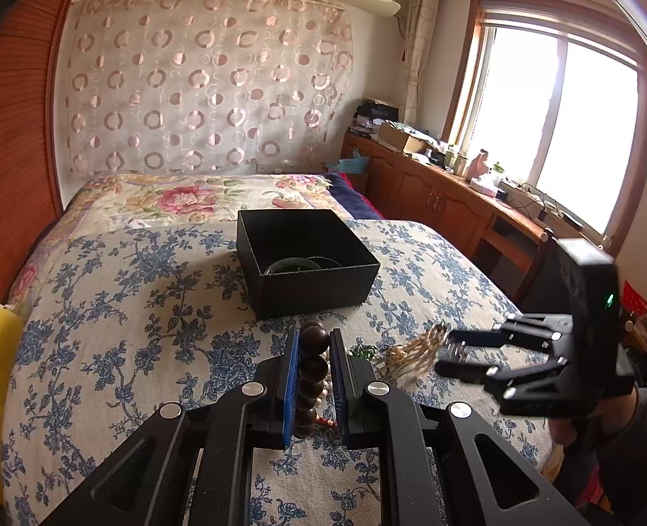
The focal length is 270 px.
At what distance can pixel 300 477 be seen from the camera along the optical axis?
140mm

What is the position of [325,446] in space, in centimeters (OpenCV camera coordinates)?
(0.2, 13.5, 16.5)

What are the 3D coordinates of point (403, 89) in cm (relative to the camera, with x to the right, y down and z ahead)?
(68.7, -146.5, 185.5)

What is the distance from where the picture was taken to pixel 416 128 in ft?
6.40

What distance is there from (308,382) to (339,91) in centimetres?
233.2

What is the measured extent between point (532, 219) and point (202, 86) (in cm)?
232.8

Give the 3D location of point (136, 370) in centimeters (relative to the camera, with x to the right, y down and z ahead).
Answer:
(-15.7, 8.9, 17.2)

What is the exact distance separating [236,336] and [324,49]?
7.404ft

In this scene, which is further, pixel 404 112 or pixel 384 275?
pixel 404 112

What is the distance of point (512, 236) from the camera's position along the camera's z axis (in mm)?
1130

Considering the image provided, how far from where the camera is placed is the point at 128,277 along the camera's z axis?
0.828 ft

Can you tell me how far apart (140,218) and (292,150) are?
150.9cm

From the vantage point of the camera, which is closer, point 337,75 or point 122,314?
point 122,314

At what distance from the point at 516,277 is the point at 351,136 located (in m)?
1.70

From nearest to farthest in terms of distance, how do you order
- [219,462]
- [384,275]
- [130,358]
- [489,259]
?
[219,462]
[130,358]
[384,275]
[489,259]

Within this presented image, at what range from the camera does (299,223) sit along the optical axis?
13.75 inches

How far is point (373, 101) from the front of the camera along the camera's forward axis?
1949 mm

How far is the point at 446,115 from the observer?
5.601ft

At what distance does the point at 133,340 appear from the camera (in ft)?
0.63

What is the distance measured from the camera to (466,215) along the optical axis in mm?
1322

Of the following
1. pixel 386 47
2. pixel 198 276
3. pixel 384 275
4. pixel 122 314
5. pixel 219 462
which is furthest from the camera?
pixel 386 47

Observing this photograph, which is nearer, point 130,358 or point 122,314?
point 130,358

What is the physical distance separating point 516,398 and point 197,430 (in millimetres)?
176
